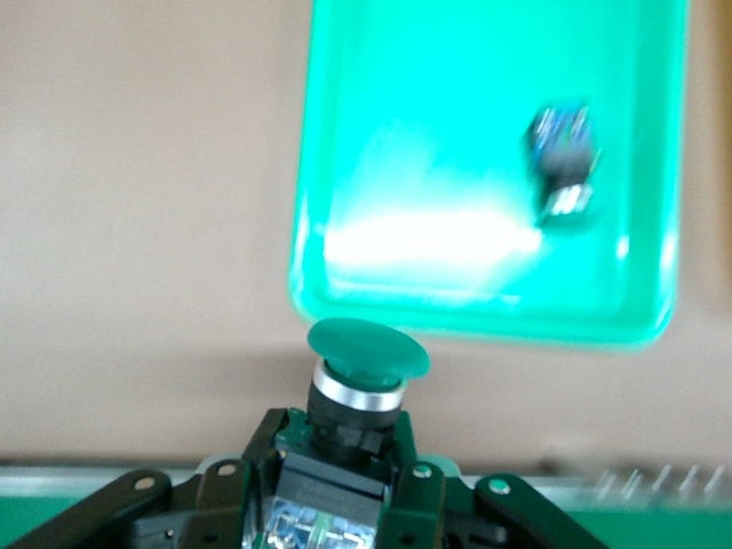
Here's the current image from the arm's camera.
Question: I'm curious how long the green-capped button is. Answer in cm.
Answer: 4.0

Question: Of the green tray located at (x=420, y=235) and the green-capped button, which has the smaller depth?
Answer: green-capped button

